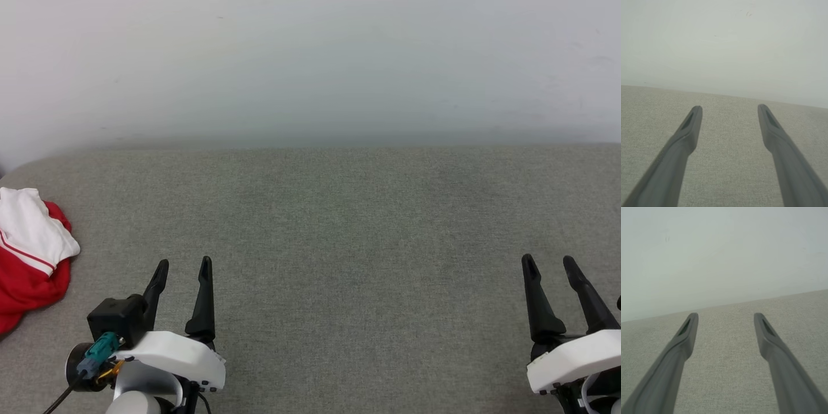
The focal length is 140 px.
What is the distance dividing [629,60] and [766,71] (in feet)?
1.796

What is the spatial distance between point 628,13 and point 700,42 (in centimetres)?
25.3

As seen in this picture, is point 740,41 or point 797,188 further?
point 740,41

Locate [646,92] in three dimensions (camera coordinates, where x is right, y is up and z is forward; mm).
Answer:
(-225, 33, 427)

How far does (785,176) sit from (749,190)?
18.2cm

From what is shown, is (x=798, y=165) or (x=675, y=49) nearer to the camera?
(x=798, y=165)

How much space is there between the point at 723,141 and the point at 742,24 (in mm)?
426

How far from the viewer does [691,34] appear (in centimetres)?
51.5

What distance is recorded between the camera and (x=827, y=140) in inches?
12.81

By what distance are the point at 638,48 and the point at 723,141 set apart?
49.8 cm

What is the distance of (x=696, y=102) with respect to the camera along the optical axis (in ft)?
1.313

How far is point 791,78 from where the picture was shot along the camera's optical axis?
0.609m

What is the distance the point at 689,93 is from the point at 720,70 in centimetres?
19.3

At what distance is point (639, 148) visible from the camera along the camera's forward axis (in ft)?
0.829

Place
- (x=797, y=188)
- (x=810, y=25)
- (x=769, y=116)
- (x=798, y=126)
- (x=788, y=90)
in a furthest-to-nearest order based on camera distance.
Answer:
1. (x=788, y=90)
2. (x=810, y=25)
3. (x=798, y=126)
4. (x=769, y=116)
5. (x=797, y=188)

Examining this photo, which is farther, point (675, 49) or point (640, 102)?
point (675, 49)

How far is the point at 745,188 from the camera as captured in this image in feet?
0.701

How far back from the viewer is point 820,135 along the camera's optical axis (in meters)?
0.339

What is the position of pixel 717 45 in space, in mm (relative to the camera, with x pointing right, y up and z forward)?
(-26, 220, 536)

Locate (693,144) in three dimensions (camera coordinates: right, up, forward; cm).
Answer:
(-1.8, -2.4, 8.7)

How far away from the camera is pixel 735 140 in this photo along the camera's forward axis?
29.0 centimetres

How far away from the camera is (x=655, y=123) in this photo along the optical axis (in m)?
0.308

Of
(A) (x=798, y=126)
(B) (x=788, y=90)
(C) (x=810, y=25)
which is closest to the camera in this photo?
(A) (x=798, y=126)
